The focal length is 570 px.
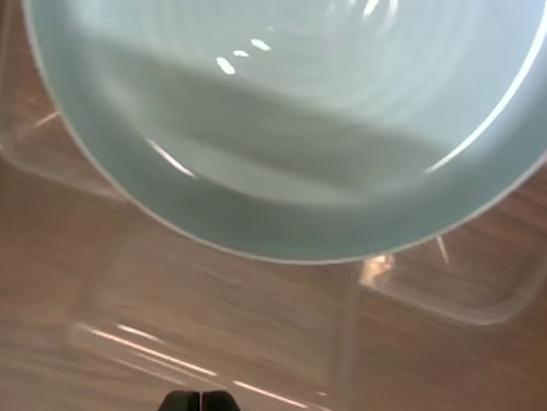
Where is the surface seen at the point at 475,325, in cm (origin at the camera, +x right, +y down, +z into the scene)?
(8.8, 5.4, 26.7)

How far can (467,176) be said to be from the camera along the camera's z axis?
8.52 inches

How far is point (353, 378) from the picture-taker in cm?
28.2

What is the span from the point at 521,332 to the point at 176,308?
15.6 cm

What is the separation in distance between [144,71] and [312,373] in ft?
0.539

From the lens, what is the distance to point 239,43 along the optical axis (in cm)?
21.1

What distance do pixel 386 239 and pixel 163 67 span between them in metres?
0.106

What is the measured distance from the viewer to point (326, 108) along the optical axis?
0.217m

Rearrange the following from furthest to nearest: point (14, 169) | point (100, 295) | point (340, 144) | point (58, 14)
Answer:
point (100, 295), point (14, 169), point (340, 144), point (58, 14)

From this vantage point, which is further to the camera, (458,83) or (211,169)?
(211,169)

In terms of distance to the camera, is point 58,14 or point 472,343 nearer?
point 58,14

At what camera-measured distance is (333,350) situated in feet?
0.907

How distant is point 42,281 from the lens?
0.899ft

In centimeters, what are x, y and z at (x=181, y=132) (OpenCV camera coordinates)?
(-3.7, -2.9, 22.3)

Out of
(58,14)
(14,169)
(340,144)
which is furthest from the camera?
(14,169)

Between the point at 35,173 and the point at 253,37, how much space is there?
121 millimetres

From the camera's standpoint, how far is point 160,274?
268mm

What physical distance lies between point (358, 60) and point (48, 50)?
11.1 centimetres

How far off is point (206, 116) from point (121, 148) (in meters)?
0.036

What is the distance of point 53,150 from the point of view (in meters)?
0.249

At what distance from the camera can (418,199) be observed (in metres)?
0.223

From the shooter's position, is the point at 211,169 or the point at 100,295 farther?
the point at 100,295

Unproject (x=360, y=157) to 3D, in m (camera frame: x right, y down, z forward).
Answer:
(0.032, -0.018, 0.222)
